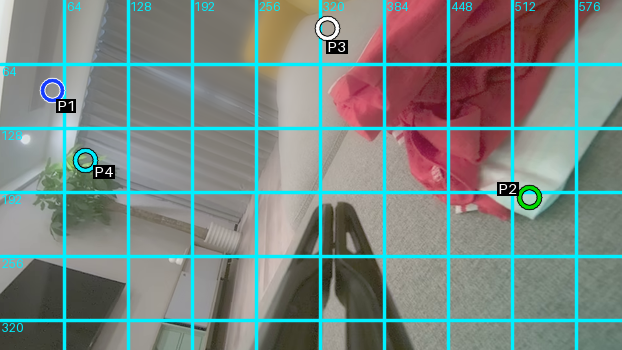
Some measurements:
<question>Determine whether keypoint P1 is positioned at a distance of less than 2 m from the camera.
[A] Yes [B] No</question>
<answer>B</answer>
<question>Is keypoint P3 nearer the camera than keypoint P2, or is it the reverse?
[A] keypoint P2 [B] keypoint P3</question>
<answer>A</answer>
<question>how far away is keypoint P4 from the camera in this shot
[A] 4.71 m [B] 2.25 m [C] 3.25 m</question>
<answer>C</answer>
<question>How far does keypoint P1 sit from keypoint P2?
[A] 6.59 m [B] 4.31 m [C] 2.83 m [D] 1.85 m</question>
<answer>B</answer>
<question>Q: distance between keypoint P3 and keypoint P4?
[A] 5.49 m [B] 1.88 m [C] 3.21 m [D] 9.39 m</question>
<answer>C</answer>
